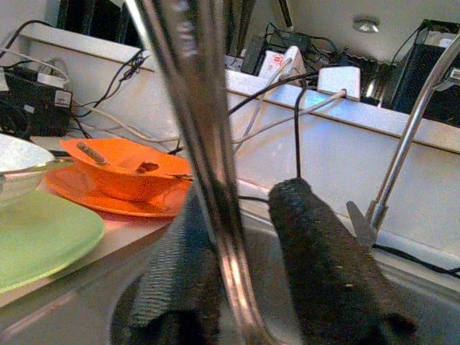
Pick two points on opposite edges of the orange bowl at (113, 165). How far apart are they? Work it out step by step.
Actual span: about 14.0 cm
Edge pixels: (66, 150), (172, 185)
Span in pixels = sqrt((172 - 66)^2 + (185 - 150)^2) = 112 px
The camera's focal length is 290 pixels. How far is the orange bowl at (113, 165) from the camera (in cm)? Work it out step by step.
Distance from the camera = focal length * actual span / span in pixels = 290 * 14.0 / 112 = 36.2 cm
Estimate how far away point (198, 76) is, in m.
0.062
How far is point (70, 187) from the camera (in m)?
0.368
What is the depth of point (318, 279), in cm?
6.7
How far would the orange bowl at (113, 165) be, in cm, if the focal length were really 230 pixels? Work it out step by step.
Distance from the camera = focal length * actual span / span in pixels = 230 * 14.0 / 112 = 28.8 cm
